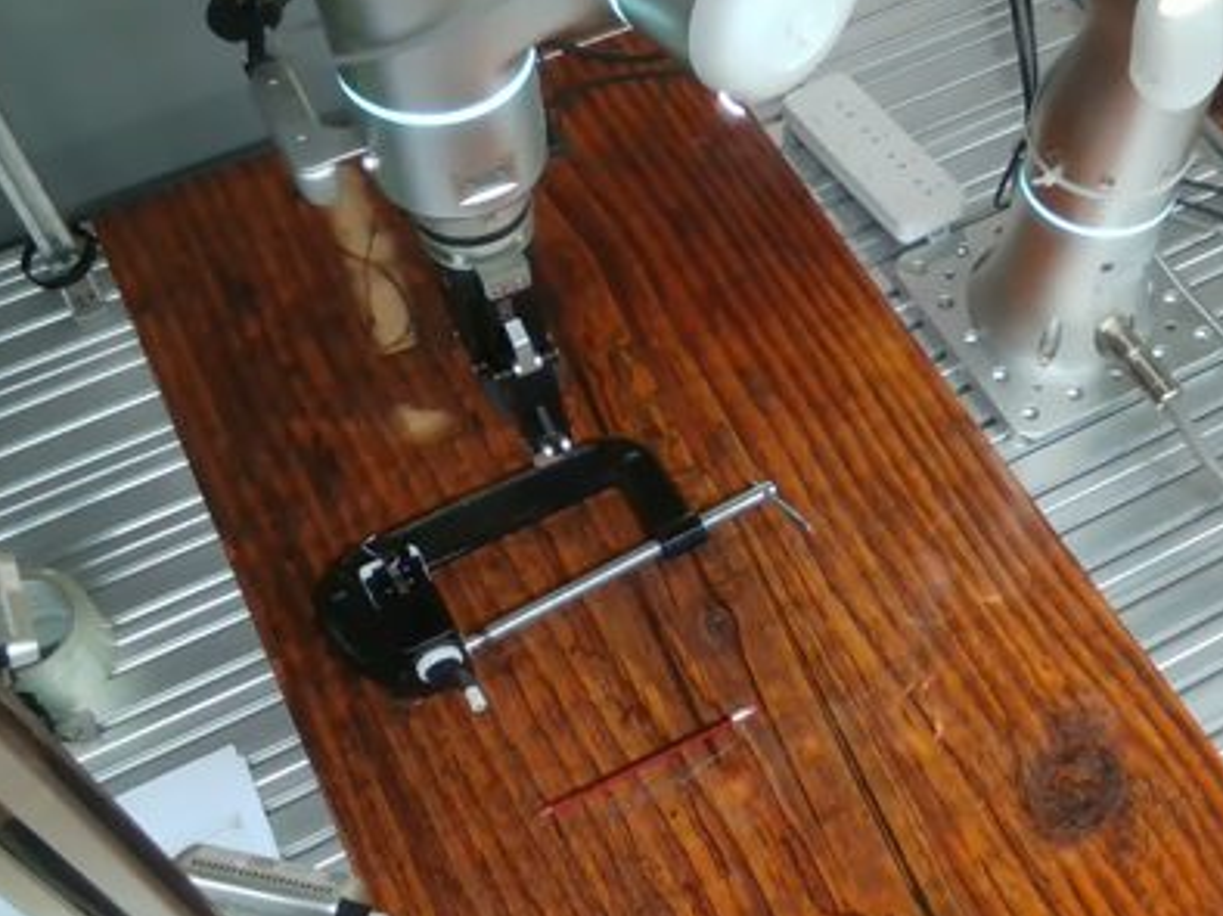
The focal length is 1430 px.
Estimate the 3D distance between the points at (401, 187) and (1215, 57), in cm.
56.4
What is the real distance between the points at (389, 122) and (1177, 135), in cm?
58.5
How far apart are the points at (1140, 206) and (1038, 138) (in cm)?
9.4
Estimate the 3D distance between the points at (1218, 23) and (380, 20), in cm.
56.4
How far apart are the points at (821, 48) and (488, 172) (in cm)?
18.7
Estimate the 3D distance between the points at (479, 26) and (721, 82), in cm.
11.8
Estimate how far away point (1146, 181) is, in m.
1.064
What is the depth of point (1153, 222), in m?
1.115
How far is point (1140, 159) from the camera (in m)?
1.042
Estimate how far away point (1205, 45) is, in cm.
95.3
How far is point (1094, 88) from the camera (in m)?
1.005
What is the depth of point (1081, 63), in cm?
100.5
